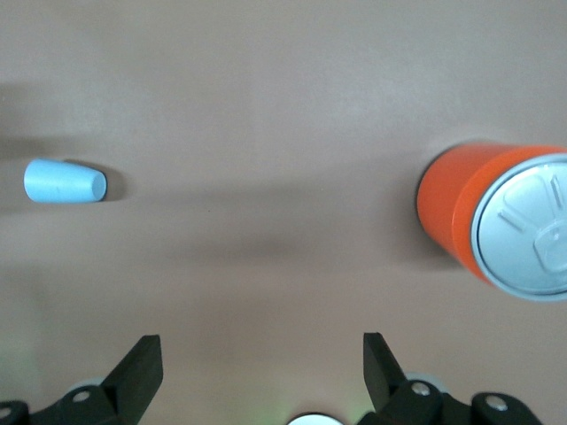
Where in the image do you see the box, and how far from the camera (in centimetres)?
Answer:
Not in the image
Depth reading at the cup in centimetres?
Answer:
56.4
